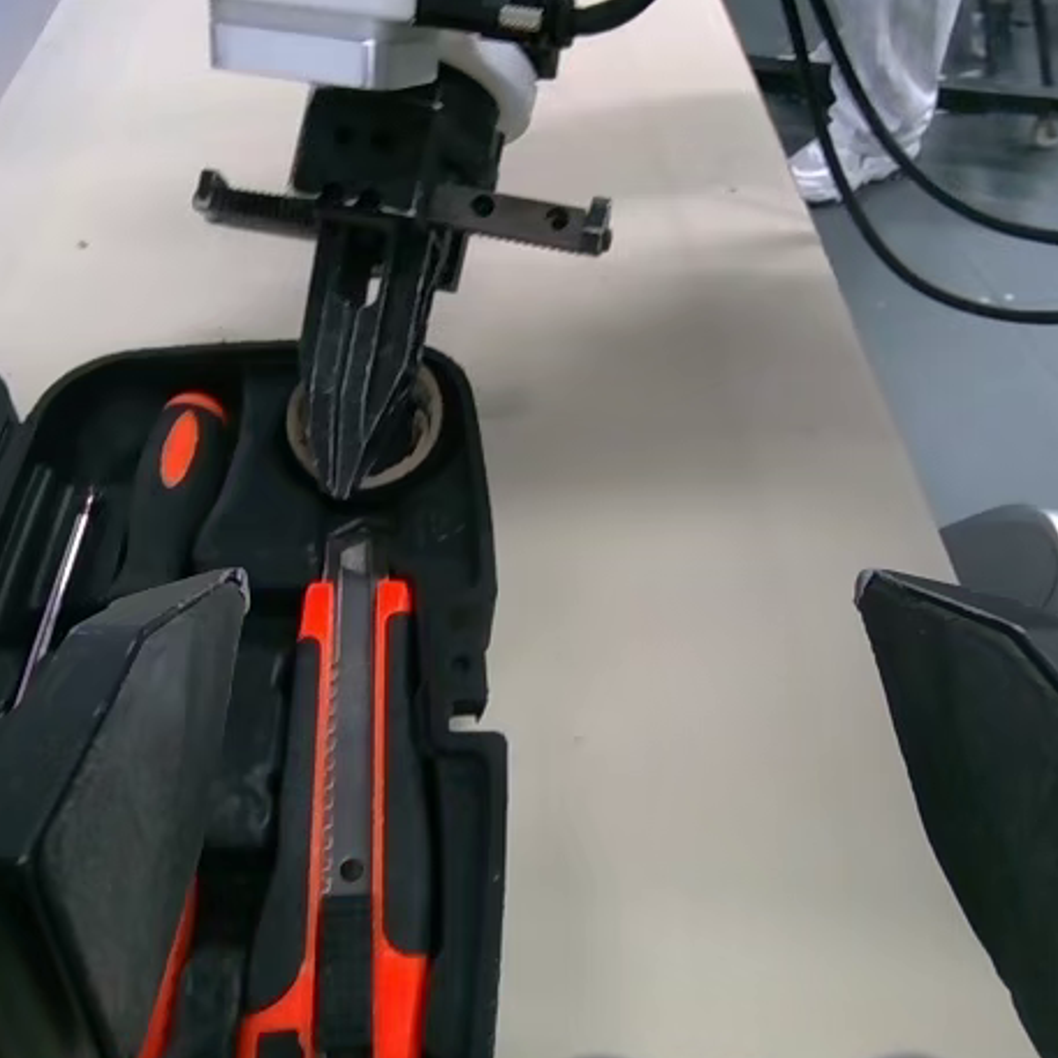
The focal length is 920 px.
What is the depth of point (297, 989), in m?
0.185
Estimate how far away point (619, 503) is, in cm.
27.9
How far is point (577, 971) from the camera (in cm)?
20.2
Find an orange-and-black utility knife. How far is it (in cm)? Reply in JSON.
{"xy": [339, 950], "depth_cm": 18.8}
